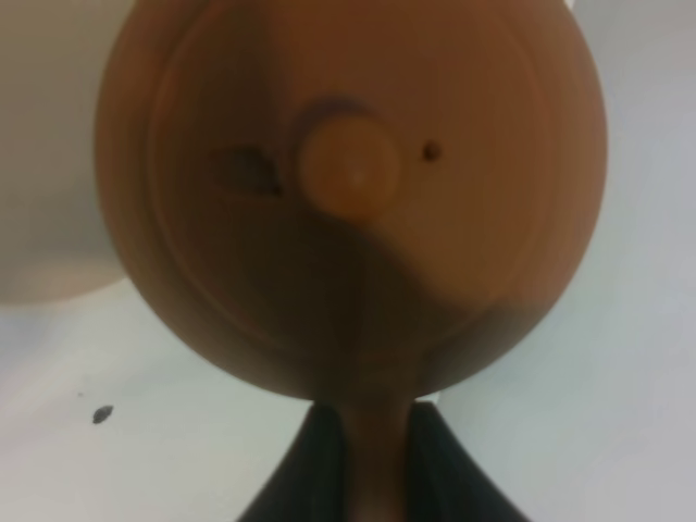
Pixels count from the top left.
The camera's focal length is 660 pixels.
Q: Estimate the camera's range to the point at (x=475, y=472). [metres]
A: I'd estimate 0.092 m.
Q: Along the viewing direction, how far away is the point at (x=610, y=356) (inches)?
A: I'd estimate 16.8 in.
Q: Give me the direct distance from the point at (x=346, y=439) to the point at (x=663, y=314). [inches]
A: Approximately 13.8 in.
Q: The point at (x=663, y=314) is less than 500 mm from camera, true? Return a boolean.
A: true
